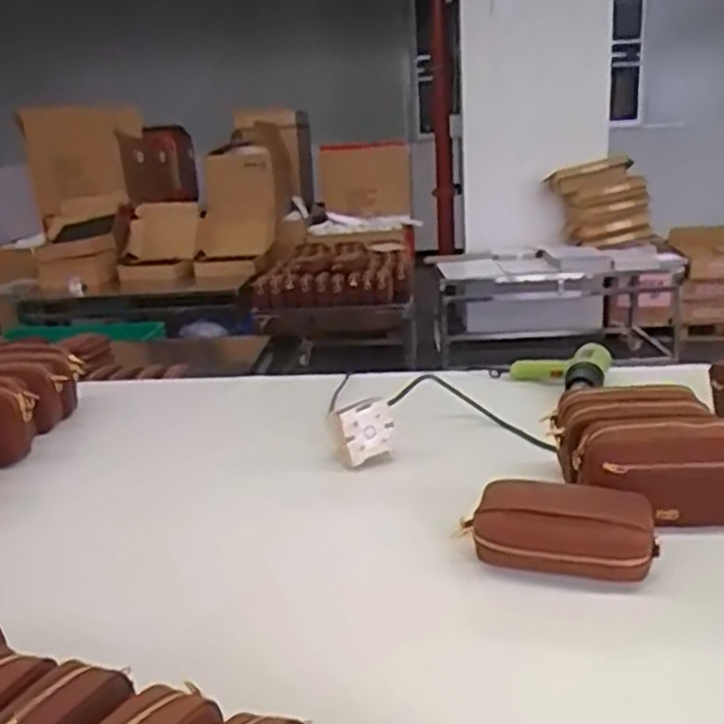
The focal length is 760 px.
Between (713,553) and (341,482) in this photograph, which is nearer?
(713,553)

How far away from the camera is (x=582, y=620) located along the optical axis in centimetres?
77.9

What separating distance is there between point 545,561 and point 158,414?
80.0 centimetres

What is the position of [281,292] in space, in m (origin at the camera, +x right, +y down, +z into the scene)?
(-0.313, -0.271, 2.955)

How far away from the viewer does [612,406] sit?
0.97 meters

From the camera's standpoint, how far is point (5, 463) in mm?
1234

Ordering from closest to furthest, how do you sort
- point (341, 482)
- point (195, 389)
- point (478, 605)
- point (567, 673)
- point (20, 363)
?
point (567, 673)
point (478, 605)
point (341, 482)
point (20, 363)
point (195, 389)

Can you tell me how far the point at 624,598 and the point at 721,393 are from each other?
478mm

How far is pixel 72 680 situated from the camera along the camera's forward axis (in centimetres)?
54.7

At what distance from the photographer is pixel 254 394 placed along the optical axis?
148.1 cm

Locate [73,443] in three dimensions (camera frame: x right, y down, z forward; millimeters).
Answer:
(-496, 140, 1303)

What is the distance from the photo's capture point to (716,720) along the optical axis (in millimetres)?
678

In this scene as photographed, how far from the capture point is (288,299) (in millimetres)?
2933

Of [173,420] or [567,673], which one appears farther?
[173,420]

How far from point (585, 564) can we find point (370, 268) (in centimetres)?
215.4

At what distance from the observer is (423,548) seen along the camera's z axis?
93.5cm

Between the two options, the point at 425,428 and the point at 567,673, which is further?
the point at 425,428

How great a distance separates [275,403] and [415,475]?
42.0 centimetres

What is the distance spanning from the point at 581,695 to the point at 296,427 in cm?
65.1

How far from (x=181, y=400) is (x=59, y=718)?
953 mm

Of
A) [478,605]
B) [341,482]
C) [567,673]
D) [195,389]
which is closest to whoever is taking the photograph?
[567,673]

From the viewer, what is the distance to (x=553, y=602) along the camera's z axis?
80.2cm

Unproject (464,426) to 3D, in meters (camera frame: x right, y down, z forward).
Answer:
(0.155, 0.098, 1.153)
